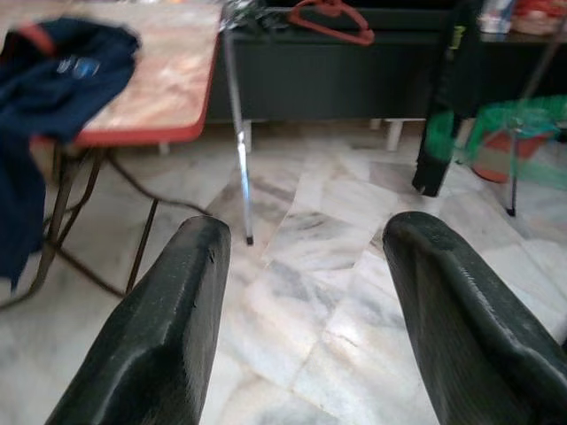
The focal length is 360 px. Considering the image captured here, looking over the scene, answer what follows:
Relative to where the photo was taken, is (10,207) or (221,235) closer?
(221,235)

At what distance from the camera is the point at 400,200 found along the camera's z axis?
147.6 cm

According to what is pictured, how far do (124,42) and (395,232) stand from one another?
0.66m

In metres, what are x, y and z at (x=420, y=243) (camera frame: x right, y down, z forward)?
(0.032, 0.008, 0.085)

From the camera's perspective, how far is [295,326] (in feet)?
3.36

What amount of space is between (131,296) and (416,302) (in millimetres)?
61

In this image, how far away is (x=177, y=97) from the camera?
509mm

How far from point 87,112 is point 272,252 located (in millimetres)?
848

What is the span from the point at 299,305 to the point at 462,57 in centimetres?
91.4

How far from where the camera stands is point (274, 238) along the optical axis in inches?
50.42

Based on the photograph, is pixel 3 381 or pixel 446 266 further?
pixel 3 381

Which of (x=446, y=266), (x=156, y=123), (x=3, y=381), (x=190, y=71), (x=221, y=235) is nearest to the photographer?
(x=446, y=266)

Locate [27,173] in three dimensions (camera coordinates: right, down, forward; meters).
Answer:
(-0.333, -0.050, 0.455)

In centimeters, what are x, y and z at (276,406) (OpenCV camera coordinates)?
(-2.4, 47.2, 86.1)

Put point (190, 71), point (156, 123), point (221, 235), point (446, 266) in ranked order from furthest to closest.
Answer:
point (190, 71) > point (156, 123) > point (221, 235) > point (446, 266)

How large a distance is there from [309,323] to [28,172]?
0.80 metres

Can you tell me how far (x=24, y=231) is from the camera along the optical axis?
0.48m

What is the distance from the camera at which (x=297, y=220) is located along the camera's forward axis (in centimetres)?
135.7

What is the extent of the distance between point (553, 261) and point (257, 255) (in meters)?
1.05

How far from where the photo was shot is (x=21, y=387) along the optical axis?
33.69 inches

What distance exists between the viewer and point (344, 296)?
3.642 feet

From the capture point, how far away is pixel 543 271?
122.6 cm
